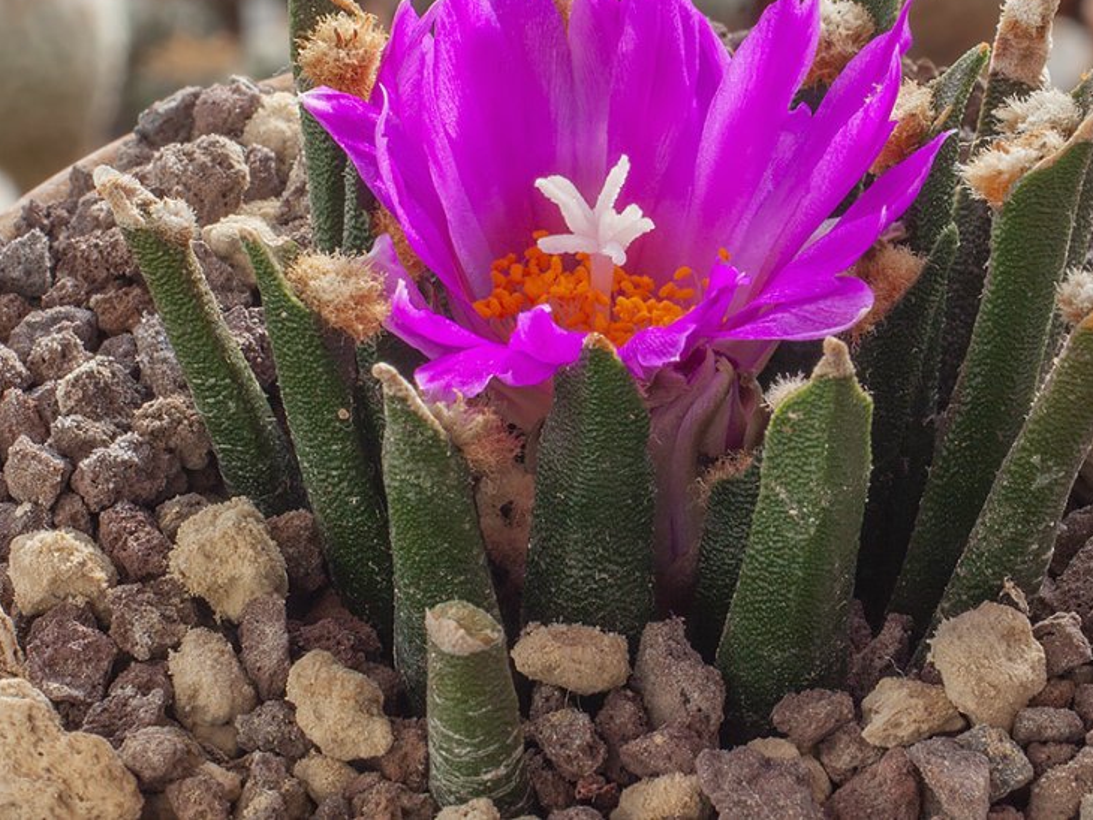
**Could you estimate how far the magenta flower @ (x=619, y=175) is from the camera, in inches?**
The magenta flower @ (x=619, y=175) appears at a camera distance of 6.8 inches.

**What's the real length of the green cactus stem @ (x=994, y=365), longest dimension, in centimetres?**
The physical length of the green cactus stem @ (x=994, y=365) comes to roughly 3.4 centimetres.

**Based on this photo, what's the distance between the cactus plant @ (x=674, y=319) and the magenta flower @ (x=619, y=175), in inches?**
The straight-line distance between the cactus plant @ (x=674, y=319) and the magenta flower @ (x=619, y=175) is 0.4 inches.

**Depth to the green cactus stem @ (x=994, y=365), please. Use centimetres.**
The depth of the green cactus stem @ (x=994, y=365) is 17.8 centimetres.

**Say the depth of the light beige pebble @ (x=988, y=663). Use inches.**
Measured from the camera, the light beige pebble @ (x=988, y=663) is 6.9 inches away.

